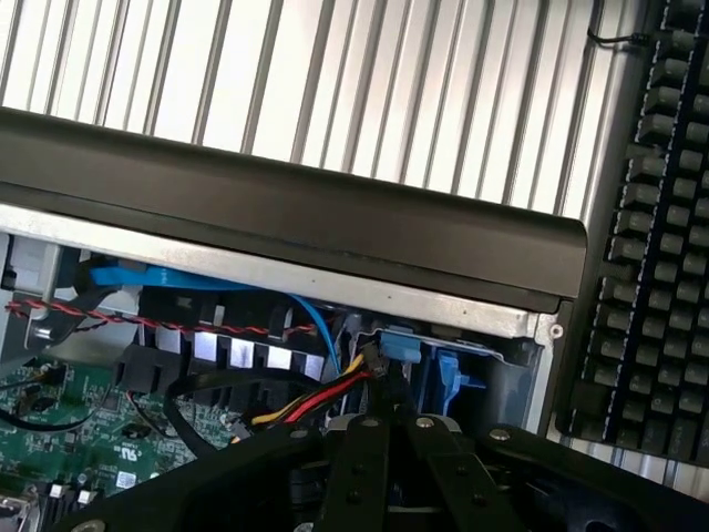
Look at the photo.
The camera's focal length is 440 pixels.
What's the distance to the black keyboard at pixel (x=655, y=222) from the camera position?
A) 11.5 inches
B) 5.5 inches
-> A)
Kindly provide the distance between the spot at pixel (x=629, y=327) and the black keyboard at pixel (x=655, y=222).
A) 28.8 inches
B) 13.4 inches
C) 2.9 inches
D) 6.2 inches
-> C)
How much distance separates the camera from the spot at pixel (x=278, y=212)?
A) 3.0 inches
B) 27.6 inches
C) 13.2 inches
D) 6.3 inches
-> D)
Tell me the distance between the camera and the spot at pixel (x=162, y=68).
A) 20.5 inches
B) 13.4 inches
-> B)
